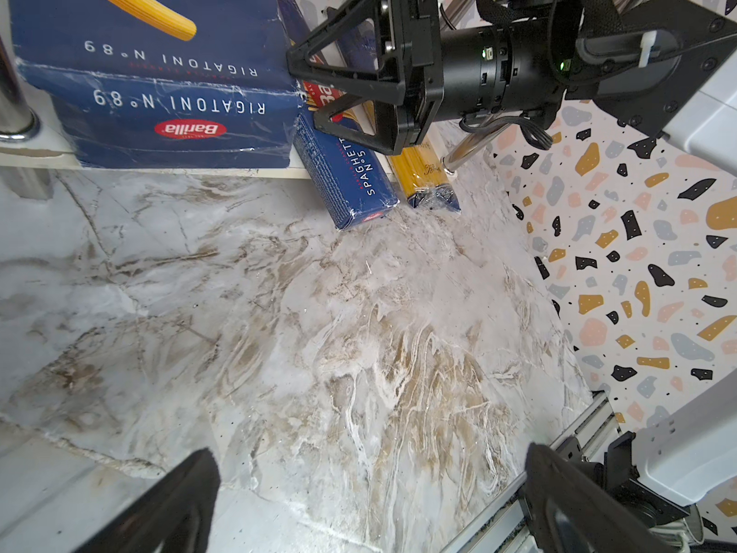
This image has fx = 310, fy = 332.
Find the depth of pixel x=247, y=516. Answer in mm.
It's 236 millimetres away.
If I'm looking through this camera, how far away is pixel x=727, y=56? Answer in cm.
Roughly 17.6 centimetres.
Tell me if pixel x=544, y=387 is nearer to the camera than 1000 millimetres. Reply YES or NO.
YES
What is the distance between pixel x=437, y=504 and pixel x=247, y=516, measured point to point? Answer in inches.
Around 8.1 inches, point to point.
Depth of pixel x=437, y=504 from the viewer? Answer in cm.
I'd estimate 33.2 centimetres.
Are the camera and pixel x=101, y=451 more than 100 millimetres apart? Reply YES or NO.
YES
